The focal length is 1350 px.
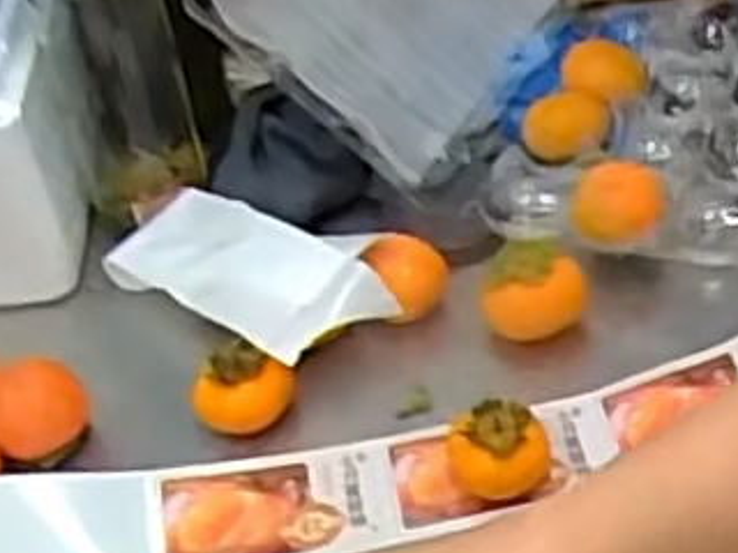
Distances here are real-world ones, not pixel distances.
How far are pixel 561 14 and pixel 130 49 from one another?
265mm

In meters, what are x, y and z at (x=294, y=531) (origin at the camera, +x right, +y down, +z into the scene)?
(-0.032, 0.112, 0.602)

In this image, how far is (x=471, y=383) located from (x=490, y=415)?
0.229 ft

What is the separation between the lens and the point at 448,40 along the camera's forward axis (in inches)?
31.57

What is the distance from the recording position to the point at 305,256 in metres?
0.67

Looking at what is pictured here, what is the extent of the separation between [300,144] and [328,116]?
31 mm

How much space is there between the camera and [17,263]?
0.74 metres

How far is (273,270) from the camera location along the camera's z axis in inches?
26.08

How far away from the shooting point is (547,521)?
1.192 feet

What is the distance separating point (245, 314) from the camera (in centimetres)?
64.8

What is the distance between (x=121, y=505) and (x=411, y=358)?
156 millimetres

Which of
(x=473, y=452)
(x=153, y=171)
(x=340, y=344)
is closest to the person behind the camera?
(x=473, y=452)

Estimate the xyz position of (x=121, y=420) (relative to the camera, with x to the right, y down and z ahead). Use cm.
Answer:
(-12.2, 7.2, 69.4)

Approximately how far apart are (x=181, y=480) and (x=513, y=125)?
0.29 meters

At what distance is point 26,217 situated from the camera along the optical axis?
71.9cm

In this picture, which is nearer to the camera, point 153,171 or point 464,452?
point 464,452

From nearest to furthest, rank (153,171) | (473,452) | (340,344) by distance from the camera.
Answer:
(473,452) → (340,344) → (153,171)

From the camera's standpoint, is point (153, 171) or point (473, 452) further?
point (153, 171)

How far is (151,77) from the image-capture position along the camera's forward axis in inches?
31.22

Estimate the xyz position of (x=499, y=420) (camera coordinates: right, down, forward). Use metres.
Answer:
(0.057, 0.063, 0.593)

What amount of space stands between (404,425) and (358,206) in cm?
15.8

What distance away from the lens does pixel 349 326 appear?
659 millimetres

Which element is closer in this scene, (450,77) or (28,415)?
(28,415)
